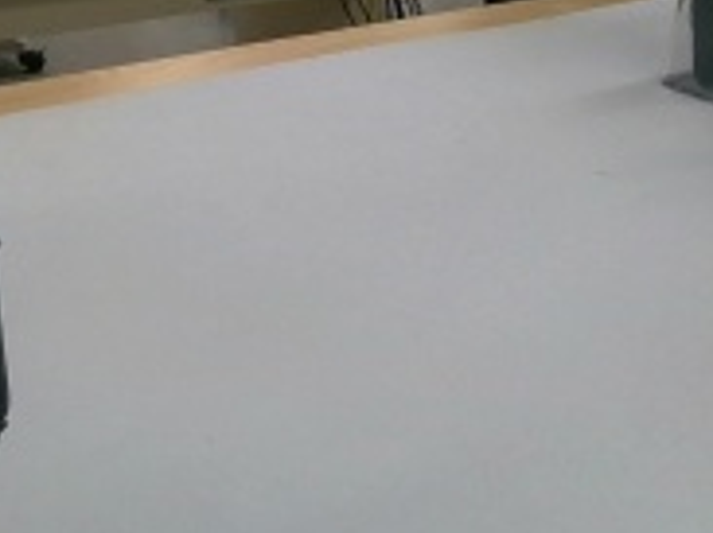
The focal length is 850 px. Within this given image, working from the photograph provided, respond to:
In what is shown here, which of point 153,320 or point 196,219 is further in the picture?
point 196,219

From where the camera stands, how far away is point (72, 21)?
1.448 metres

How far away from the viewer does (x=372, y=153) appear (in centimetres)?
39.4

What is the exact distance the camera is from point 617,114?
450mm

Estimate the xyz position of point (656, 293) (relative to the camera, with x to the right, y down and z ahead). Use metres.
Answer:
(0.105, 0.009, 0.308)

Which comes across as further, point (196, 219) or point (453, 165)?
point (453, 165)

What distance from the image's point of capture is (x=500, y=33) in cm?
56.7

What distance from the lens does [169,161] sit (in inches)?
14.78

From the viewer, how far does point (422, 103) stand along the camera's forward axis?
1.479 feet

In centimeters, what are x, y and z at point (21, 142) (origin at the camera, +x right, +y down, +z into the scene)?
(-15.8, -5.9, 38.5)

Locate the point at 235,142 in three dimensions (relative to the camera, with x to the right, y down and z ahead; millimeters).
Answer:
(-58, -60, 398)

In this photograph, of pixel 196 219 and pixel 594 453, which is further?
pixel 196 219

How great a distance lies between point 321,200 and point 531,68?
21.7 cm

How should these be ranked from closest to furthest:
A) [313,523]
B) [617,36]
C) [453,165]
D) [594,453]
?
[313,523] → [594,453] → [453,165] → [617,36]

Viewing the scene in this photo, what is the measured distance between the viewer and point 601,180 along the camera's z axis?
1.255 feet

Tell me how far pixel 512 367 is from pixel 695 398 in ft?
0.175

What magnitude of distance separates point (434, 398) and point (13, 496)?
0.118m

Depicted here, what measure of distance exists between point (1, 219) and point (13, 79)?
1.907m

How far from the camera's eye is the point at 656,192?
375 mm

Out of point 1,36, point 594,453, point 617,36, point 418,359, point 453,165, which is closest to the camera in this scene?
point 594,453

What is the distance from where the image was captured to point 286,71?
0.479m

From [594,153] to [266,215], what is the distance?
0.166 metres

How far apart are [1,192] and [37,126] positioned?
0.223 feet
